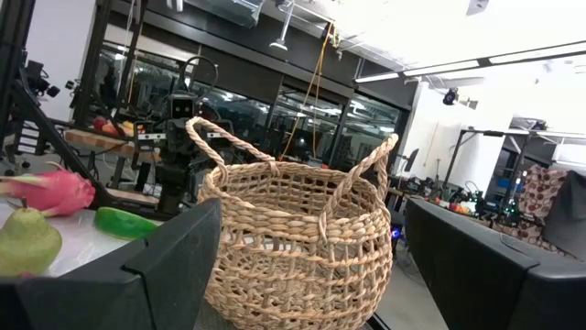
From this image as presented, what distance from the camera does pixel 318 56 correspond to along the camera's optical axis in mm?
4470

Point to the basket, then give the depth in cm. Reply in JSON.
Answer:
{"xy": [302, 247], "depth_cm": 30.7}

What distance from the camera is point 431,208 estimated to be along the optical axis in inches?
3.63

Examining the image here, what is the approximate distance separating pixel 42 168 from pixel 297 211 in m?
0.487

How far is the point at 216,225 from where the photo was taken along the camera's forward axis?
0.098 meters

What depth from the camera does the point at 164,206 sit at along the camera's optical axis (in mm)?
639

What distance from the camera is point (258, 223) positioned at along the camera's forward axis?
312 mm

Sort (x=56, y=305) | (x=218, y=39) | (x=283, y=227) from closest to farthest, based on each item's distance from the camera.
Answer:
(x=56, y=305) → (x=283, y=227) → (x=218, y=39)

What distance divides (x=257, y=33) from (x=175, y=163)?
13.055 feet

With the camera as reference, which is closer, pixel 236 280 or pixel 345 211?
pixel 236 280

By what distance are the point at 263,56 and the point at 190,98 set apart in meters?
3.945

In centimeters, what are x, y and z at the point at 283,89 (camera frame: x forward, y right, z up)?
(439.6, -12.5, 109.7)

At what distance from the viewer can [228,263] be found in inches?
12.74

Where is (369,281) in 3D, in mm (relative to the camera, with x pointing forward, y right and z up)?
(321, 84, -128)

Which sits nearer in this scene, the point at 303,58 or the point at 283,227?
the point at 283,227

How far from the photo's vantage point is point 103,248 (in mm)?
447

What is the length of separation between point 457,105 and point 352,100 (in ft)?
5.508

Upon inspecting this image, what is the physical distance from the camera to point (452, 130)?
4.735 m
